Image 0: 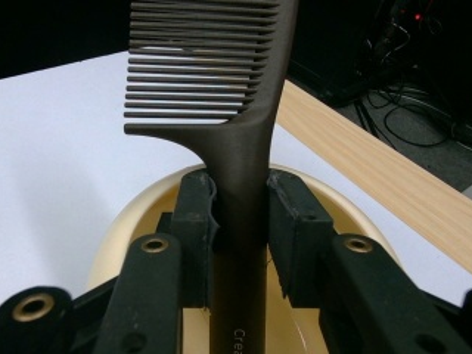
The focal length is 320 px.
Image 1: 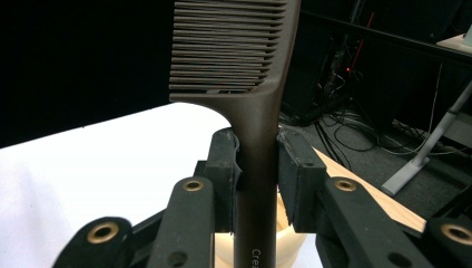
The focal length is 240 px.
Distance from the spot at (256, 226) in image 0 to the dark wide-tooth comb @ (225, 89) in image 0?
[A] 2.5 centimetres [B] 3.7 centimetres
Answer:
[B]
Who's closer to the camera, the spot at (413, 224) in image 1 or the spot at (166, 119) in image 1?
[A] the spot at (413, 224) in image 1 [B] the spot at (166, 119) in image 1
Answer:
[A]
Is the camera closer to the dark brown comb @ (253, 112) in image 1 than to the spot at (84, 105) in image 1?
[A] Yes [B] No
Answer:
[A]
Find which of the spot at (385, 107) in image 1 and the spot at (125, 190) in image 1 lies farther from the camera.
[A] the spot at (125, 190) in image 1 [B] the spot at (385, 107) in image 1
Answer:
[B]
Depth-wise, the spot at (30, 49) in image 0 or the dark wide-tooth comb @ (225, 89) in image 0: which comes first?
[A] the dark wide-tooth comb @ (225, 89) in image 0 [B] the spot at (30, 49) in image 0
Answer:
[A]
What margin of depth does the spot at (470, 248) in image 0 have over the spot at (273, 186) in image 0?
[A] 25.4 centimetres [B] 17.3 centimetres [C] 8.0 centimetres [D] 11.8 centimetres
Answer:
[B]
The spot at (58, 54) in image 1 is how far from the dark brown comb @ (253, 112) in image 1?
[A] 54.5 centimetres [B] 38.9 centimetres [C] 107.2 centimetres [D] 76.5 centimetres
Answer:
[D]
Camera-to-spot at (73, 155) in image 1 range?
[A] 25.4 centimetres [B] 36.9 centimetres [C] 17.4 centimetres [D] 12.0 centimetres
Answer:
[B]
